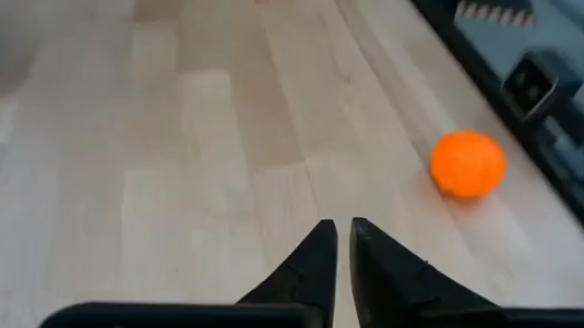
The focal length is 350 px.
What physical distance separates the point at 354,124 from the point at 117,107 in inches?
8.25

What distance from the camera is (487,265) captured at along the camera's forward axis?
23.2 centimetres

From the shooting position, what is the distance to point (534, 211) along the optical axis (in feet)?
0.848

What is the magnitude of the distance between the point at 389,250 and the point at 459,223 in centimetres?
19.9

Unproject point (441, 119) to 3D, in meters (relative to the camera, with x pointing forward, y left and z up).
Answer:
(0.317, -0.136, 0.041)

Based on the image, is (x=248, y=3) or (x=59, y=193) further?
(x=248, y=3)

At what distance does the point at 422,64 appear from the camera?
36.3 centimetres

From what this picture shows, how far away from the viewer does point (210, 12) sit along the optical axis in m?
0.410

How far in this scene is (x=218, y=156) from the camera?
28.7 centimetres

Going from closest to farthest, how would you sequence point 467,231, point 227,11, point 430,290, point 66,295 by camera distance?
1. point 430,290
2. point 66,295
3. point 467,231
4. point 227,11

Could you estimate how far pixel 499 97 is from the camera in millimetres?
322

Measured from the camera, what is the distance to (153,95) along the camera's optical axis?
12.88 inches

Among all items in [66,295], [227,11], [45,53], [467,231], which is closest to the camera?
[66,295]

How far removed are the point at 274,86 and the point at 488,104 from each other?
204 mm

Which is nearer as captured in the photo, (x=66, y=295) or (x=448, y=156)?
(x=66, y=295)

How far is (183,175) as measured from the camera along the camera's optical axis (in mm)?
274

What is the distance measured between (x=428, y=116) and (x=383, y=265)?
0.276m

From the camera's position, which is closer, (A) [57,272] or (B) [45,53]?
(A) [57,272]

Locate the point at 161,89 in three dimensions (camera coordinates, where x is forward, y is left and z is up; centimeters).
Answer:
(33.2, 12.1, 6.8)

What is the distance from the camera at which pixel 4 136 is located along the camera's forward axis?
0.969 feet

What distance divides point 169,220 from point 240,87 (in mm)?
145

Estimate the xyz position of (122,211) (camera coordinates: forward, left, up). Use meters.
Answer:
(0.255, 0.121, -0.035)
